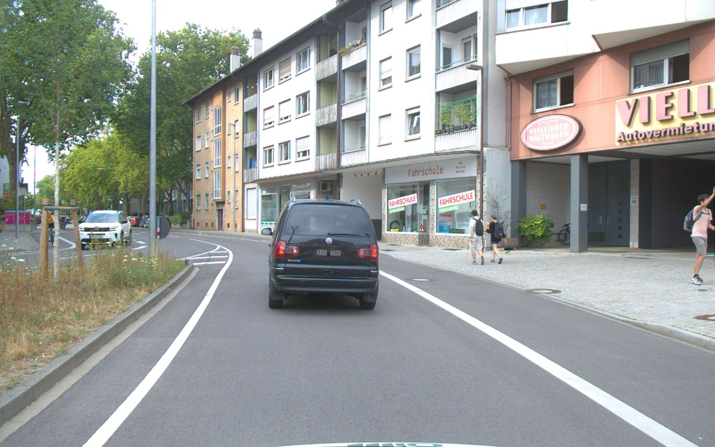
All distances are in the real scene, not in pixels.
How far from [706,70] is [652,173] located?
22.2ft

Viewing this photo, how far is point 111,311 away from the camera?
7.48 metres

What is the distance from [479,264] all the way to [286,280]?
11508mm

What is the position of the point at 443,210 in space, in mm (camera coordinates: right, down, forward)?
(3633, -423, 27282)

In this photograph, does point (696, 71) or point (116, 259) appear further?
point (696, 71)

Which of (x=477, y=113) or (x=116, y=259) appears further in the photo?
(x=477, y=113)

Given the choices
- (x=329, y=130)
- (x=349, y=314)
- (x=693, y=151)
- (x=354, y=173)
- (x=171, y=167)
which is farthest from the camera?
(x=171, y=167)

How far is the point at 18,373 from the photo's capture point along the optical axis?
4938 millimetres

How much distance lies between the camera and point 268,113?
46.0 meters

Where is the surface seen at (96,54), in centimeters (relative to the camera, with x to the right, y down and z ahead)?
(-456, -270, 1027)

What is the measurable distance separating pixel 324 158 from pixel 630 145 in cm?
2040

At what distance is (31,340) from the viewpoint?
566 centimetres

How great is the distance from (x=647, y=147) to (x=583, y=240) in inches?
151

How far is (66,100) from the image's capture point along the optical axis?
11.1 metres

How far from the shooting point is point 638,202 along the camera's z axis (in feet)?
79.3

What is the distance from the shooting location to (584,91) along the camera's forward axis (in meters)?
22.1

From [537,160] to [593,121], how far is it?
14.6ft

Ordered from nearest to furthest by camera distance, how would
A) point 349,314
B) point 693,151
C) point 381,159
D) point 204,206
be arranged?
point 349,314
point 693,151
point 381,159
point 204,206

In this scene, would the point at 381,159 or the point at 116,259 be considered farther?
the point at 381,159

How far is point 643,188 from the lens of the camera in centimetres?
2423

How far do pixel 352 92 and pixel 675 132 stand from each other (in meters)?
20.3

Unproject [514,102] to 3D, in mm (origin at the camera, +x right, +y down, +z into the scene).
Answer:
(6325, -4706, 25226)

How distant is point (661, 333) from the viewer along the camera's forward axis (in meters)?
8.79
